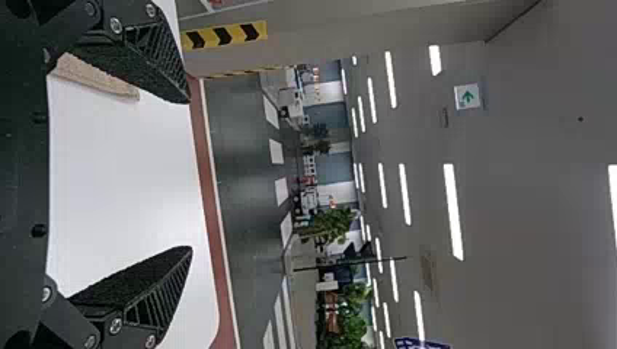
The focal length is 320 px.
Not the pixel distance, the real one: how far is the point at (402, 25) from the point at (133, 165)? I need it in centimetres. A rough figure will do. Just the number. 234
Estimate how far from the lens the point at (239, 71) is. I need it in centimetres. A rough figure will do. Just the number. 283
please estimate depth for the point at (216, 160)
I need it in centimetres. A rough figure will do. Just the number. 323
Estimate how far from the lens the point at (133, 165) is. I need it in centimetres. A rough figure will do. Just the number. 45
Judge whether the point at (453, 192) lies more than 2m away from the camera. Yes
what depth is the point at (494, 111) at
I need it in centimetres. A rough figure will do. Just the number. 288
